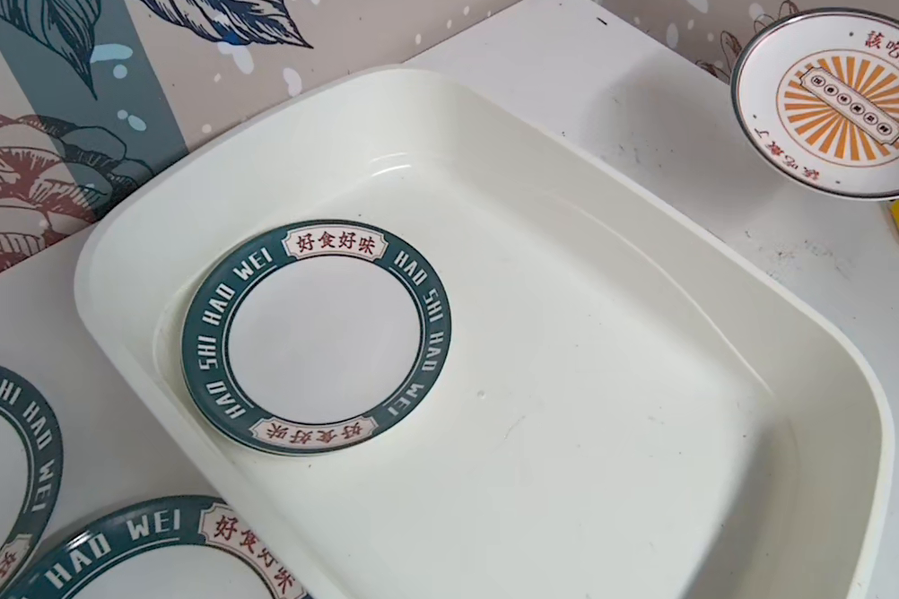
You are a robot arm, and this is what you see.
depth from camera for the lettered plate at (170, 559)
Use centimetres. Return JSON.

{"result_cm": 34.7}

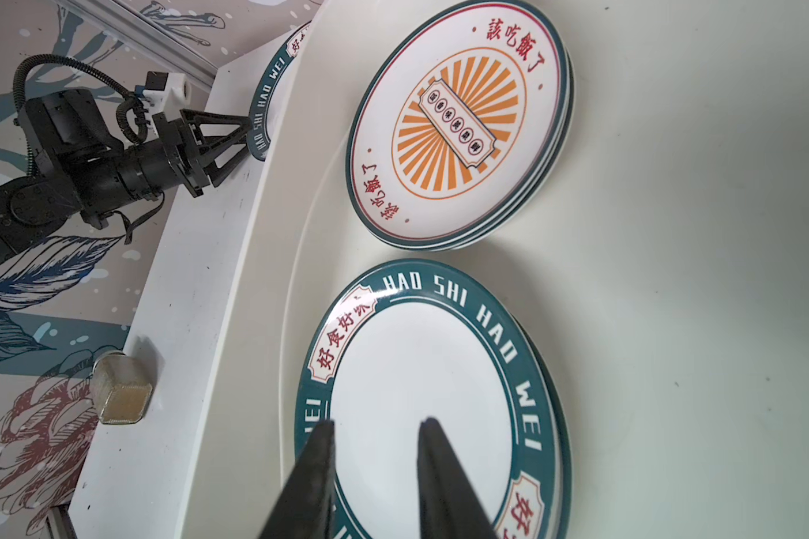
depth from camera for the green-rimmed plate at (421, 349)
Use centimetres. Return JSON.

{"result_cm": 25.2}

